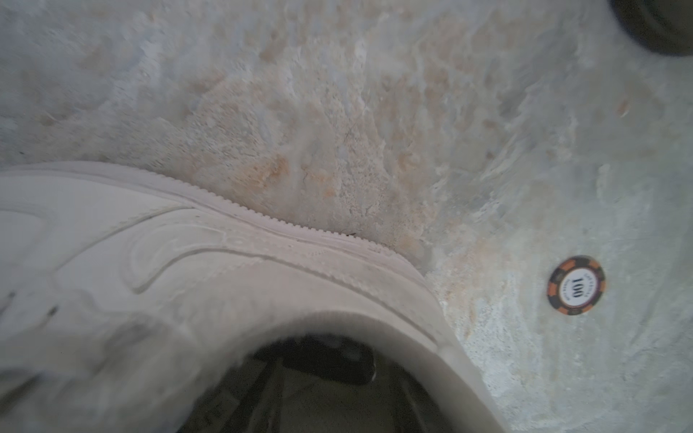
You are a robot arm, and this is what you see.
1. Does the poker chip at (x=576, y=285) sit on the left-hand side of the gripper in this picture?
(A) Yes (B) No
B
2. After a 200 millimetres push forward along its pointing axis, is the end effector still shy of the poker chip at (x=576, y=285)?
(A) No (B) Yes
A
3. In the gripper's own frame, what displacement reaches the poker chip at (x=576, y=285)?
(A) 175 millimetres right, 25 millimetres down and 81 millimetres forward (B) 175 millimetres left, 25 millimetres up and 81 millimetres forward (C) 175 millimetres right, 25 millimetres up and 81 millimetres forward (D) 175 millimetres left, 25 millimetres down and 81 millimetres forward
A
